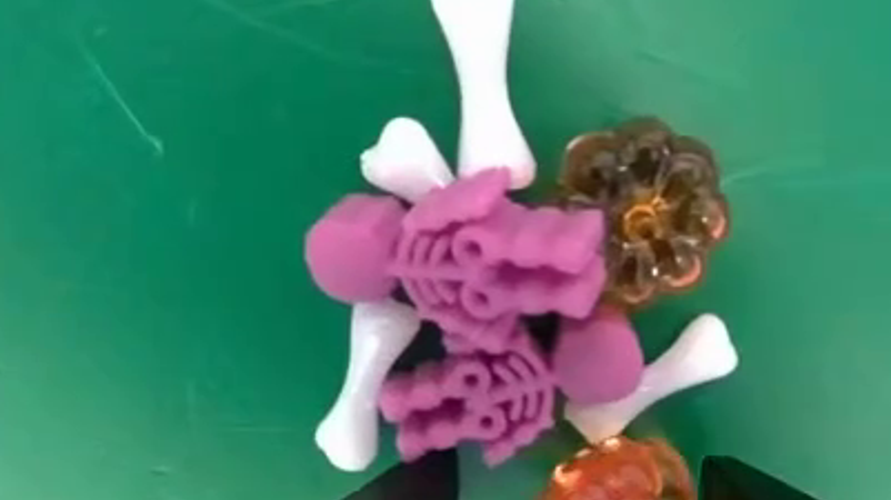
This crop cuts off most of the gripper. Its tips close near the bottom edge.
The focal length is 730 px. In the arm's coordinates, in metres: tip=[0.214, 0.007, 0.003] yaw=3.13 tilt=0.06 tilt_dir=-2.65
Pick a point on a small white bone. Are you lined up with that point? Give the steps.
Small white bone: at (696, 361)
Going straight down, the gripper lands at: (583, 482)
Error right in the image ≈ 0.015 m
Error up in the image ≈ 0.020 m
Image right, in the arm's axes = (cos(yaw), sin(yaw)) = (cos(3.13), sin(3.13)) = (-1.000, 0.012)
Image up, in the arm's axes = (-sin(yaw), cos(yaw)) = (-0.012, -1.000)
Move = error right · image right + error up · image up = 0.015 · (-1.000, 0.012) + 0.020 · (-0.012, -1.000) = (-0.015, -0.020) m
New position = tip + move = (0.214, 0.007) + (-0.015, -0.020) = (0.199, -0.013) m
Distance to move = √((-0.015)² + (-0.020)²) = 0.025 m
Lined up (within 0.02 m)? 0.025 ≥ 0.02, so no
